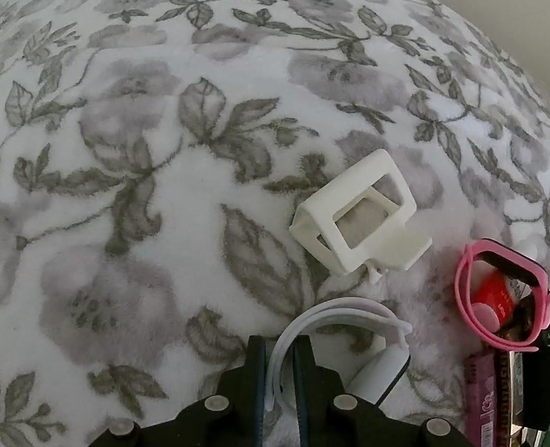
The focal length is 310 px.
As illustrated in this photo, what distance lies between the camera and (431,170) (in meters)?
0.17

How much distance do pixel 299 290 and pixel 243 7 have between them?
0.22 metres

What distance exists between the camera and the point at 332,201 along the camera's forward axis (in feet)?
0.39

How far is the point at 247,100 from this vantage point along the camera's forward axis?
0.531 ft

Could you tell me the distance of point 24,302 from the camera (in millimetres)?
110

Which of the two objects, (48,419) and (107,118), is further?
(107,118)

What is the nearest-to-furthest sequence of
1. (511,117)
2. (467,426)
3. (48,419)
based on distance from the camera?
1. (48,419)
2. (467,426)
3. (511,117)

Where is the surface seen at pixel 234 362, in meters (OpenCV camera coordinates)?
(-0.017, 0.058, 0.118)

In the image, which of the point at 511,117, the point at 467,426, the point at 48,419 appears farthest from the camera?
the point at 511,117

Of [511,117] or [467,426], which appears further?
[511,117]

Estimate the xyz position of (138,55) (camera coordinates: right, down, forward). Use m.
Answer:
(-0.089, -0.116, 0.168)

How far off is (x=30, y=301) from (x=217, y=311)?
97mm

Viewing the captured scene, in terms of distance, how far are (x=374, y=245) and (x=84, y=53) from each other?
0.764 ft

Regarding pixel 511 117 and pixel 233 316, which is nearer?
pixel 233 316

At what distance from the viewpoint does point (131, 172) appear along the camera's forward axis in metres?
0.14

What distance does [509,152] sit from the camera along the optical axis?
0.19 m

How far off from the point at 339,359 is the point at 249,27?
22.2 cm

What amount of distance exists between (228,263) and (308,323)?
1.71 inches

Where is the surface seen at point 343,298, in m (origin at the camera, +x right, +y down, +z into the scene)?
(0.030, 0.032, 0.128)

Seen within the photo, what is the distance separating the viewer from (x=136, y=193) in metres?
0.14

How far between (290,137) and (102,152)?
0.10 meters

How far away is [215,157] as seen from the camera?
14.8cm

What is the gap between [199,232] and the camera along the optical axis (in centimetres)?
13.5
